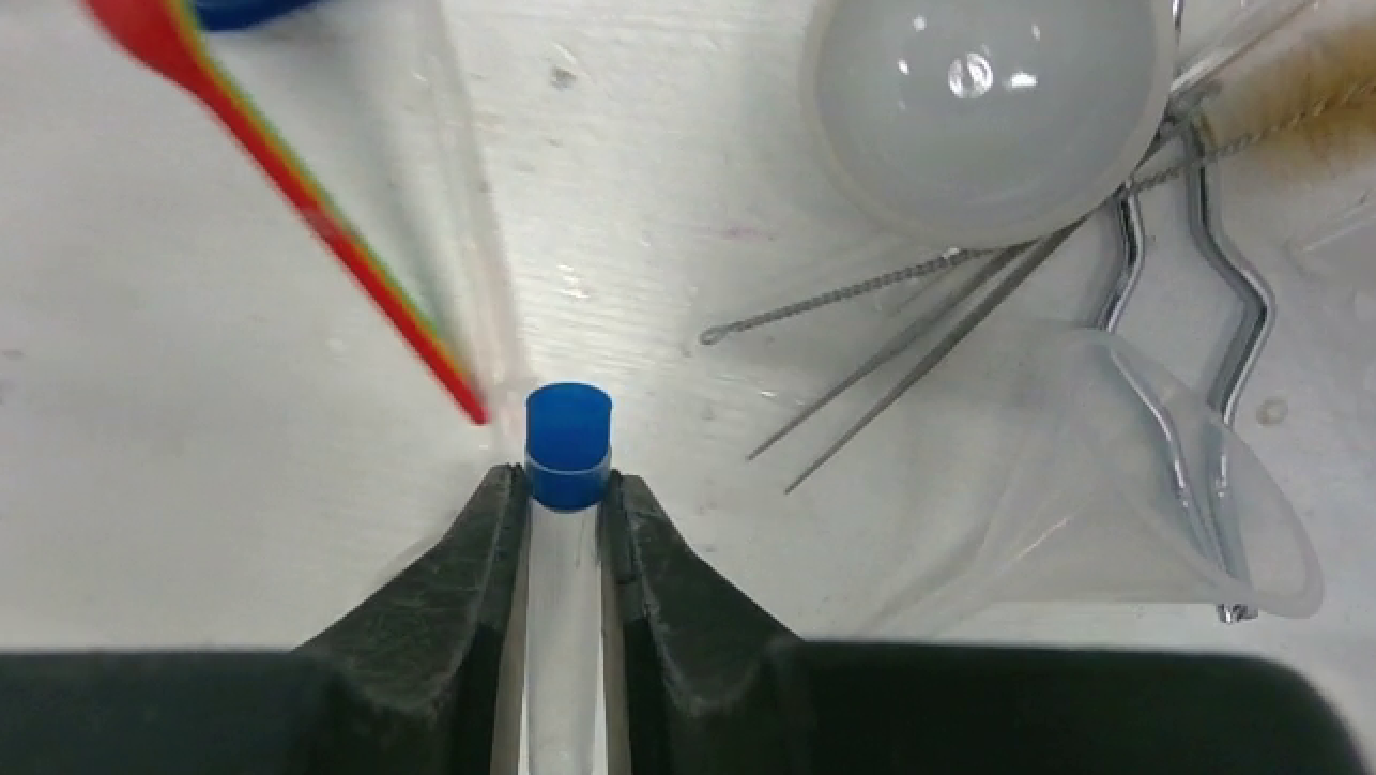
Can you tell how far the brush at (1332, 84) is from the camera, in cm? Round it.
The brush at (1332, 84) sits about 17 centimetres away.
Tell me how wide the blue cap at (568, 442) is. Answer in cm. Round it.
The blue cap at (568, 442): about 1 centimetre.
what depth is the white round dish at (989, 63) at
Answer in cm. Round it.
Depth: 18 centimetres.
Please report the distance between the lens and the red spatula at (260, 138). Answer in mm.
That's 194 millimetres.
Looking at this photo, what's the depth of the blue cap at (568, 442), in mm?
I'd estimate 134 millimetres.
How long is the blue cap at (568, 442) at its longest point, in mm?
I'd guess 18 millimetres.
